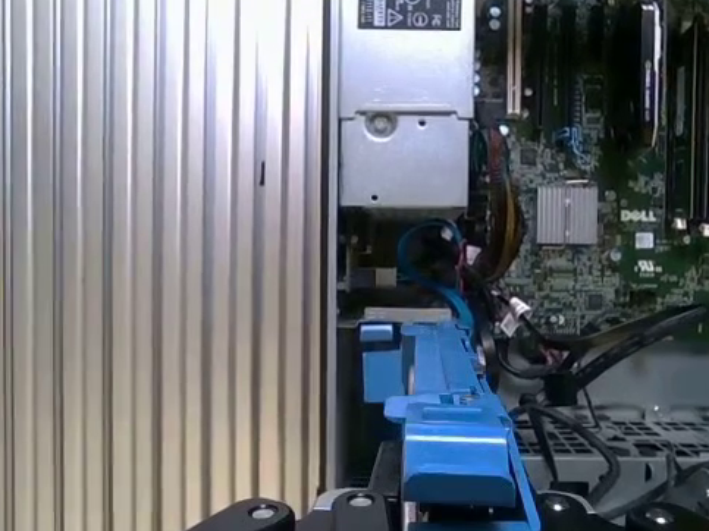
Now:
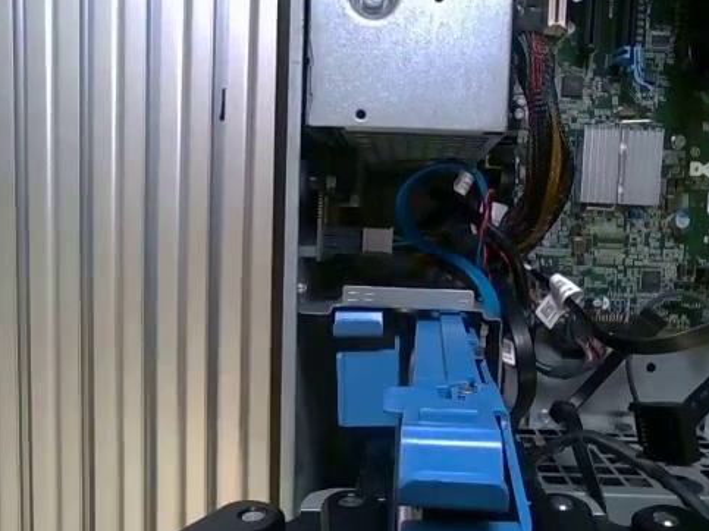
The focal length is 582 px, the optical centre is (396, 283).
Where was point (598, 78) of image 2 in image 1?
[547, 150]
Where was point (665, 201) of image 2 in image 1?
[603, 240]
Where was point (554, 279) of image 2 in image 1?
[512, 301]
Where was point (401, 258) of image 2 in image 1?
[403, 288]
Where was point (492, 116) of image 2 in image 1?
[458, 197]
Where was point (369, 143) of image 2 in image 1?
[378, 211]
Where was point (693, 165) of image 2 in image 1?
[623, 212]
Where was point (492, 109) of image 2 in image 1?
[458, 193]
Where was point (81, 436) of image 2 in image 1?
[152, 435]
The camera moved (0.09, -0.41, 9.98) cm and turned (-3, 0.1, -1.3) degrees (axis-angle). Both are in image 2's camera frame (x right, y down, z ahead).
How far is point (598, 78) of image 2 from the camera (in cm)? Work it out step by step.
In image 1: (547, 150)
Lens distortion: small
Without the rotation = (547, 150) rotated by (3, -0.1, 1.3) degrees = (551, 121)
Parallax in x = 551 − 598 = -47 px
Pixels from centre = 551 − 396 = 155 px
Depth = (focal length × move right − pixels from centre × move ahead) / parallax = (582 × 0.09 − 155 × 9.98) / (-47) = (52.38 − 1546.9) / (-47) = -1494.52 / (-47) = 31.8 cm
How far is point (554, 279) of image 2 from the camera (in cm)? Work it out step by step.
In image 1: (512, 301)
Lens distortion: small
Without the rotation = (512, 301) rotated by (3, -0.1, 1.3) degrees = (511, 273)
Parallax in x = 511 − 554 = -43 px
Pixels from centre = 511 − 396 = 115 px
Depth = (focal length × move right − pixels from centre × move ahead) / parallax = (582 × 0.09 − 115 × 9.98) / (-43) = (52.38 − 1147.7) / (-43) = -1095.32 / (-43) = 25.5 cm
